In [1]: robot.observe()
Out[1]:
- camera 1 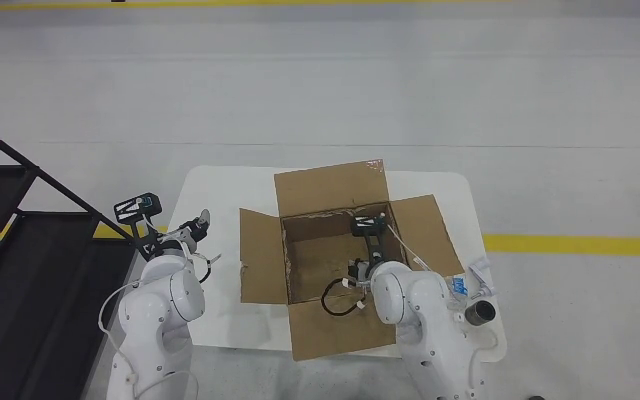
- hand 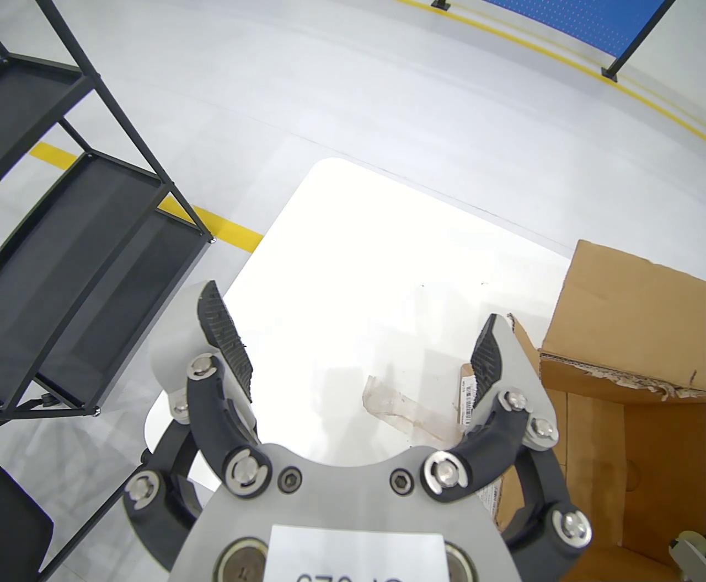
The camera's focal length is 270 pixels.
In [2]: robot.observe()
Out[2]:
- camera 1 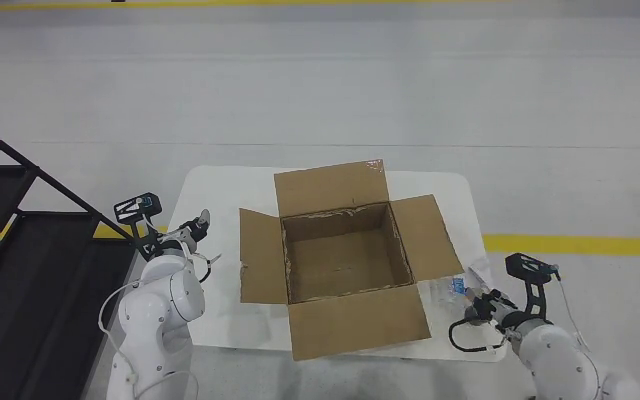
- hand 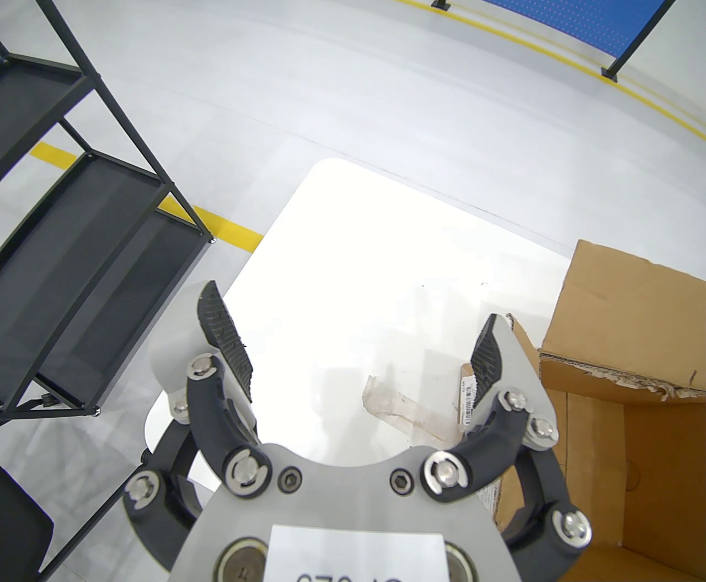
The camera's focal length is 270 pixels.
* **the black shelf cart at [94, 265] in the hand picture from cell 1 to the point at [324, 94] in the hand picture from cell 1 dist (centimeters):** 140.8
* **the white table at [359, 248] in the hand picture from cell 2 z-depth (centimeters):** 47.1
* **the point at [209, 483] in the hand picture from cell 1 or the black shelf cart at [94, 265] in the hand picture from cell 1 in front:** point at [209, 483] in the hand picture from cell 1
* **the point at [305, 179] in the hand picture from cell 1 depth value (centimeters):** 50.7
